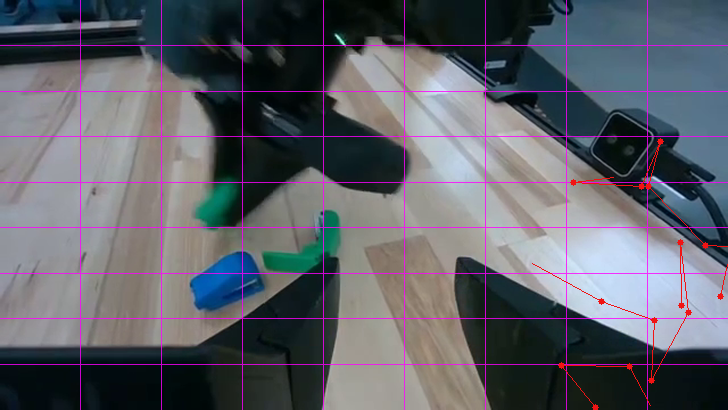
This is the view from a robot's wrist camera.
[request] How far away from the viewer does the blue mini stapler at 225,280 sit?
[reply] 8.2 inches
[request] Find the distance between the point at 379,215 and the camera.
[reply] 11.0 inches
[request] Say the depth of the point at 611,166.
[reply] 12.4 inches
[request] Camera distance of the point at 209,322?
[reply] 8.2 inches
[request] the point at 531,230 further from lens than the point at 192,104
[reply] no
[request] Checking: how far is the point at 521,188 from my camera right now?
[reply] 12.2 inches
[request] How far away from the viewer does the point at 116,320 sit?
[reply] 8.2 inches
